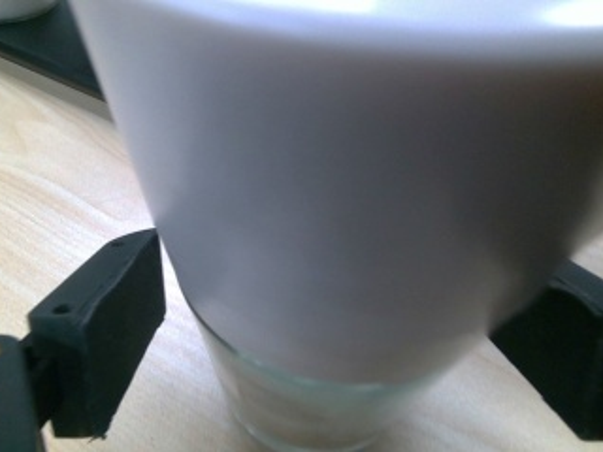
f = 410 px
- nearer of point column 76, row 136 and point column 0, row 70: Point column 76, row 136
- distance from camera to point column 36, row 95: 20.3 cm
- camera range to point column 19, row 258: 14.4 cm
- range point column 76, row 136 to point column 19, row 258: 6.8 cm
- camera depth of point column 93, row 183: 16.8 cm
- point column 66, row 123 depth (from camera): 19.1 cm
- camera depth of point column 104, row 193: 16.6 cm
